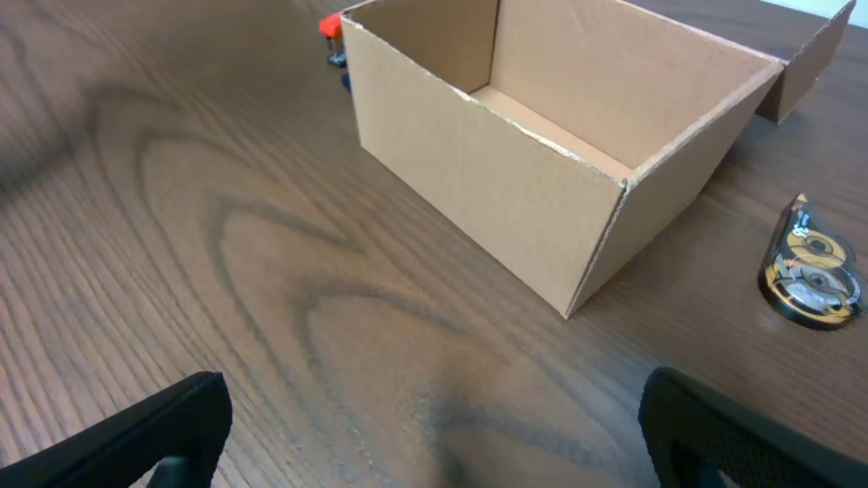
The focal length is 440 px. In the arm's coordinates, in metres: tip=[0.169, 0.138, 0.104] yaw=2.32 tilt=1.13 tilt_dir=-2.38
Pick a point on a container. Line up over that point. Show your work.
Container: pixel (461, 149)
Spot straight below the gripper: below the image
Gap right in the image ≈ 0.015 m
Gap up in the image ≈ 0.148 m
Image right, in the arm's axes = (cos(yaw), sin(yaw)) = (cos(2.32), sin(2.32)) = (-0.681, 0.732)
Image up, in the arm's axes = (-sin(yaw), cos(yaw)) = (-0.732, -0.681)
Move = gap right × image right + gap up × image up = 0.015 × (-0.681, 0.732) + 0.148 × (-0.732, -0.681) = (-0.119, -0.090) m
Goal = tip + move = (0.169, 0.138) + (-0.119, -0.090) = (0.050, 0.048) m
Distance to move = √((-0.119)² + (-0.090)²) = 0.149 m
Already lined up (within 0.02 m)? 0.149 ≥ 0.02, so no
